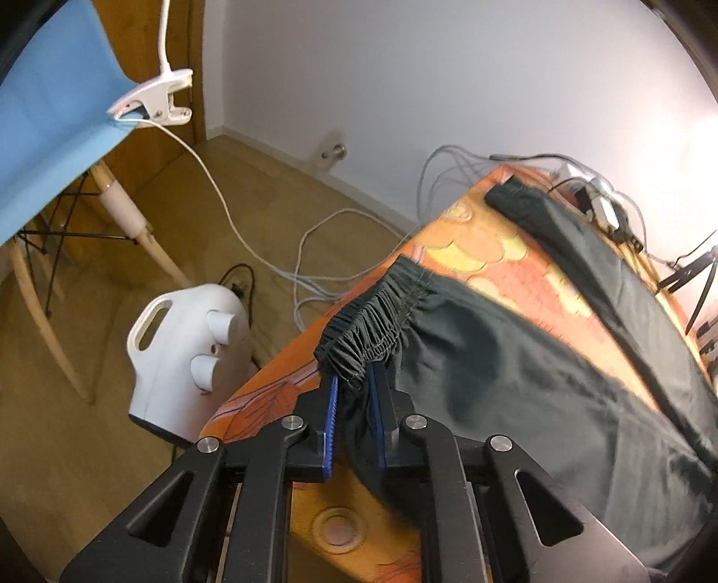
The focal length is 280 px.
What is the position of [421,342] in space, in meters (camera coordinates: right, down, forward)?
(0.037, 0.025, 0.140)

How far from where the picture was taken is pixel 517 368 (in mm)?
136

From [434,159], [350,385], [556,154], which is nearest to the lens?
[350,385]

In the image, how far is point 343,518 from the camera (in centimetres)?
8.9

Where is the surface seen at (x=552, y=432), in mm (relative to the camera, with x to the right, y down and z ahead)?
(121, 82, 116)

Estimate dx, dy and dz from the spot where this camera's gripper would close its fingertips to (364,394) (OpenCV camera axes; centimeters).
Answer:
(0.6, 0.7, -2.0)

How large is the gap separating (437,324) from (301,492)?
111 mm

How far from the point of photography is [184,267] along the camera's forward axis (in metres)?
0.590

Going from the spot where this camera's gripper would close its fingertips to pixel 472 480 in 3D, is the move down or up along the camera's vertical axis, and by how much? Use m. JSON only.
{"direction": "down", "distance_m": 0.018}

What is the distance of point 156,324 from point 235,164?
86.8 centimetres

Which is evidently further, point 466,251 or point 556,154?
point 556,154

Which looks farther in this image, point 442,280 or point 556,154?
point 556,154

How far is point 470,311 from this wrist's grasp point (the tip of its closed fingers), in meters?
0.078

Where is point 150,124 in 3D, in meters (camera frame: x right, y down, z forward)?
(-0.236, -0.202, 0.209)

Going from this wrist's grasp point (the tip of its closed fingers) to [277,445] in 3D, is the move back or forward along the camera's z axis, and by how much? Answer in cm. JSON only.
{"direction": "back", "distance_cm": 6.4}

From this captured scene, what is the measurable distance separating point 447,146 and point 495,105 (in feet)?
0.532

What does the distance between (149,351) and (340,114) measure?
75.4 cm

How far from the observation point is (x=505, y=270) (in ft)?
0.646

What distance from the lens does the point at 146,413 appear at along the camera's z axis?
0.611ft

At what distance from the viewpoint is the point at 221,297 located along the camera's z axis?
0.313m

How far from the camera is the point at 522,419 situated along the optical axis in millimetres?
121

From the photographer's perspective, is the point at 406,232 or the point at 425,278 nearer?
the point at 425,278

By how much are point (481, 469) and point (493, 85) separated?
2.040 ft

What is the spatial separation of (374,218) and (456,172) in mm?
291

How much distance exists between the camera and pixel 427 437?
68 millimetres

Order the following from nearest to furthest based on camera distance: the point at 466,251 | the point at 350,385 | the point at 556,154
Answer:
the point at 350,385 < the point at 466,251 < the point at 556,154

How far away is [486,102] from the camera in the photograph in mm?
408
